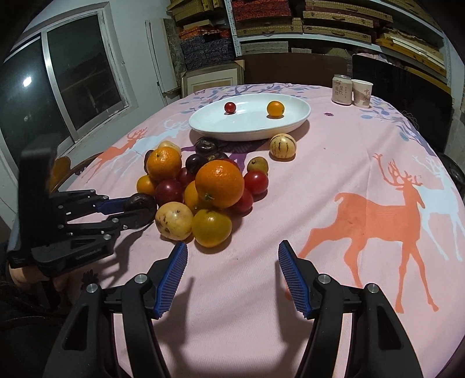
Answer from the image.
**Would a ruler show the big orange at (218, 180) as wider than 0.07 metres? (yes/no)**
no

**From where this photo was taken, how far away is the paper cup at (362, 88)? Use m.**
0.345 metres

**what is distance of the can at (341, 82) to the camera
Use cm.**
36.3 centimetres

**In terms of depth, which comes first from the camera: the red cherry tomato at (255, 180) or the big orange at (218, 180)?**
the big orange

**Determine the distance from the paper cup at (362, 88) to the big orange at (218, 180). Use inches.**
20.9 inches

